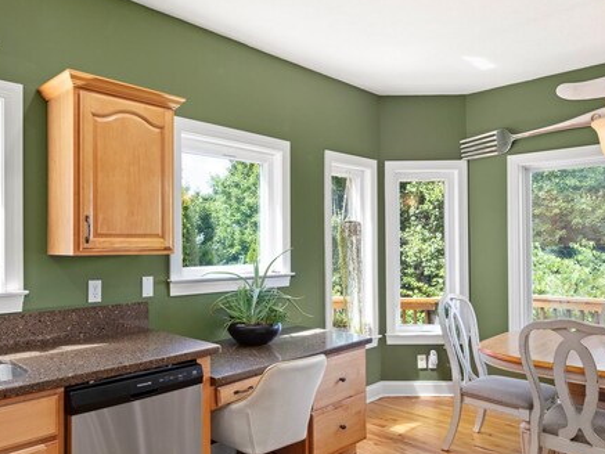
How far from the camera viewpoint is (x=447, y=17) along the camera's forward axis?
124 inches

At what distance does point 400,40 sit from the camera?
348cm

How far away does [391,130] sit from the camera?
4.68 metres

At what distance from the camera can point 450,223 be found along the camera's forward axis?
4718 mm

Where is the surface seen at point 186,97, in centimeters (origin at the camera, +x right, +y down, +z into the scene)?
(-70, -78, 303)

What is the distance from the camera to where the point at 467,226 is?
463 cm

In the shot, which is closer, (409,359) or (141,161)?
(141,161)

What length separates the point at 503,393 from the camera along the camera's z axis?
311 cm

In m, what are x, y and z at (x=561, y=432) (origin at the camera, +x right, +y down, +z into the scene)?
(1.26, 1.01, 2.56)

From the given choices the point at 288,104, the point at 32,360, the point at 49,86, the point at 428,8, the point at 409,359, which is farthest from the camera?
the point at 409,359

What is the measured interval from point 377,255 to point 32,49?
3109 mm

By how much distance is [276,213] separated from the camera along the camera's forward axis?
143 inches

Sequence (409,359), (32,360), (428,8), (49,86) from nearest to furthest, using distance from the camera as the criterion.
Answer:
1. (32,360)
2. (49,86)
3. (428,8)
4. (409,359)

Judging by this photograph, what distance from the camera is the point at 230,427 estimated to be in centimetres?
230

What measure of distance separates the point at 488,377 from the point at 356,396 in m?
0.92

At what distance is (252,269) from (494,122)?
2541mm

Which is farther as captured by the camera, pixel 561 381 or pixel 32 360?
pixel 561 381

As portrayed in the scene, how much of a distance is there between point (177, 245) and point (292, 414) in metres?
1.16

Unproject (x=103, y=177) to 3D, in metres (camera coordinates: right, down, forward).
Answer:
(-0.93, -0.23, 2.30)

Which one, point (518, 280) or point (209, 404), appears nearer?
point (209, 404)

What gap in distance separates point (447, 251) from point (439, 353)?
920mm

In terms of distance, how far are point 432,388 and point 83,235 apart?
3443 mm

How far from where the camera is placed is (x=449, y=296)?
142 inches
